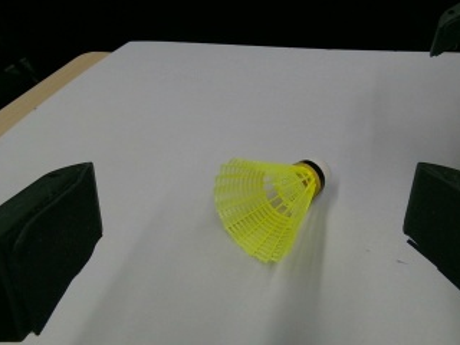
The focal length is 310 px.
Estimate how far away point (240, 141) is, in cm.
28.4
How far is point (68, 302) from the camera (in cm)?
19.1
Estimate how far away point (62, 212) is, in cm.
7.4
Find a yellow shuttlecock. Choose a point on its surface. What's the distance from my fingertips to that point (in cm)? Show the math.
Where the fingertips would meet: pixel (259, 178), depth ≈ 11.2 cm
Yellow shuttlecock: pixel (266, 190), depth ≈ 22.6 cm
Forward = object depth - fingertip depth = 22.6 - 11.2 = 11.4 cm
Right of the fingertips ≈ 1.5 cm
Down from the fingertips ≈ 1.1 cm
Total distance = sqrt(forward^2 + right^2 + down^2) = sqrt(11.4^2 + 1.5^2 + 1.1^2) = 11.6 cm
